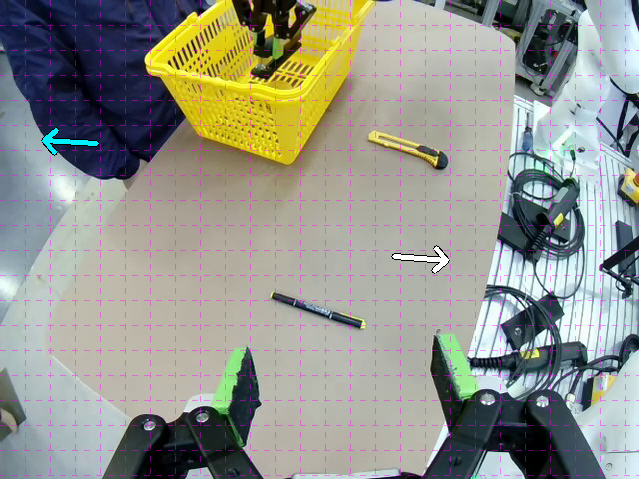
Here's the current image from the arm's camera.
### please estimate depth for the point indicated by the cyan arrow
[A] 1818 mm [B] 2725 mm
[A] 1818 mm

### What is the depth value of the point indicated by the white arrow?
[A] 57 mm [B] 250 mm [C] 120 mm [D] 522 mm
[D] 522 mm

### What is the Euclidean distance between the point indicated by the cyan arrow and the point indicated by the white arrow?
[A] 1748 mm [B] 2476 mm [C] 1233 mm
[B] 2476 mm

